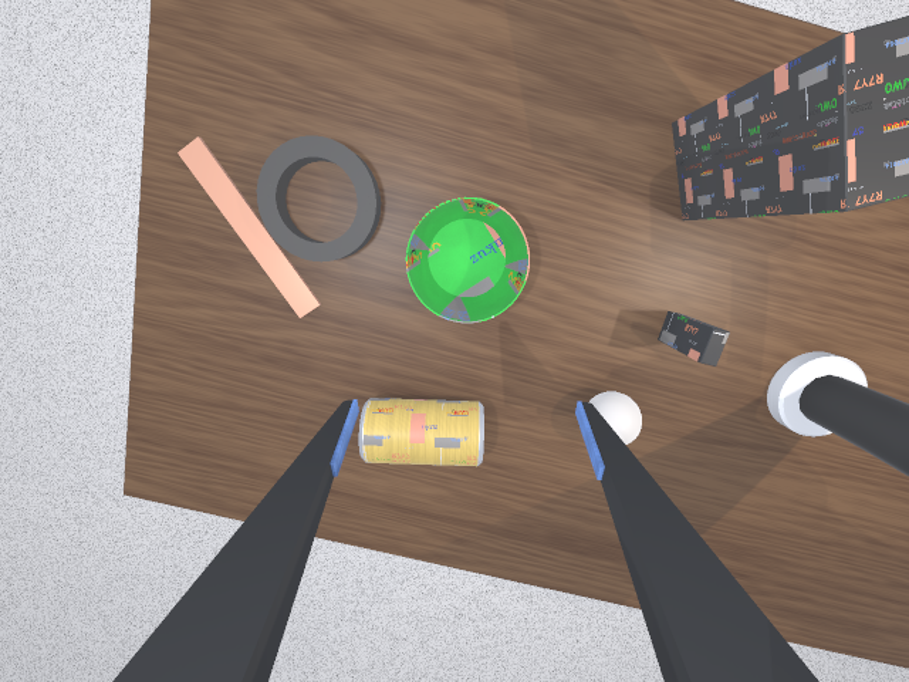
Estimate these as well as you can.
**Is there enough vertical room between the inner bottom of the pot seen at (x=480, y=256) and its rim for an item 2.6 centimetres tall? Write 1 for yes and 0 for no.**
1

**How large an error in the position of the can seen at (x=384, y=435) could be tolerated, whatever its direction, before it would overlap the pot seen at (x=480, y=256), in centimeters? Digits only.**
9.0

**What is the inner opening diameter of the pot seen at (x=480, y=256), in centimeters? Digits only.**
10.7

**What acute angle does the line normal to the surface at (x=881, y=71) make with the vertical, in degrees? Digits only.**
0

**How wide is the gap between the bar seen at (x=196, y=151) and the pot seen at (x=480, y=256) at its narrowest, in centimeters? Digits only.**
11.1

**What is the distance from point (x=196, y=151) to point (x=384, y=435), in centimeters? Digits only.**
32.4

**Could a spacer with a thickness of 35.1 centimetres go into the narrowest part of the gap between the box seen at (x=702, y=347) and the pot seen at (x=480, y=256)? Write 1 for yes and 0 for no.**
0

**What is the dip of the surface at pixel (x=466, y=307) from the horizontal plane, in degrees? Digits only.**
71

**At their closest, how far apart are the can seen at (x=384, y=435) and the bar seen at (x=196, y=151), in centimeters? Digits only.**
11.0

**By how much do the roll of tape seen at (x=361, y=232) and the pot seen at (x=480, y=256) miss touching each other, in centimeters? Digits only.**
4.4

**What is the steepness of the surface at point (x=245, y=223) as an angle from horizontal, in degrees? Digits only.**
0

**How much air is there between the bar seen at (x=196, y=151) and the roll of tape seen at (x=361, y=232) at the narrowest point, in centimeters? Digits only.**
0.8

